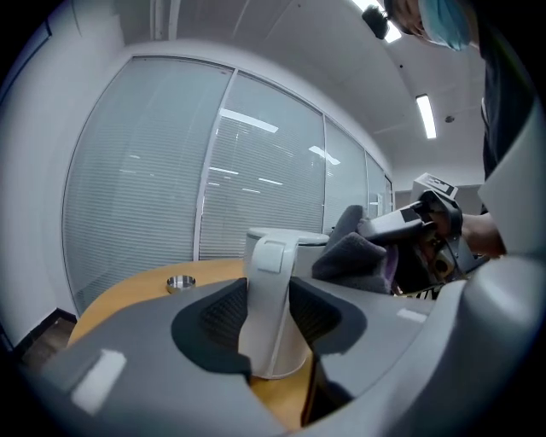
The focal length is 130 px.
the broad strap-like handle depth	0.11 meters
